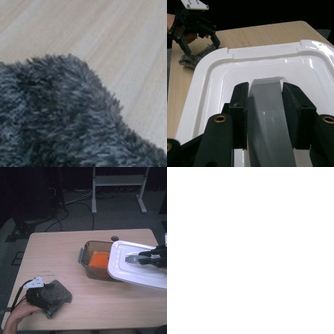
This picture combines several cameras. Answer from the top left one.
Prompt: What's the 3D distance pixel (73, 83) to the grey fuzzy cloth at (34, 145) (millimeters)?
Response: 29 millimeters.

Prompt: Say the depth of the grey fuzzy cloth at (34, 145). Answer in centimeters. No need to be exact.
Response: 14 centimeters.

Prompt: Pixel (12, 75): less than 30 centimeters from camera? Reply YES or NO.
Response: YES.

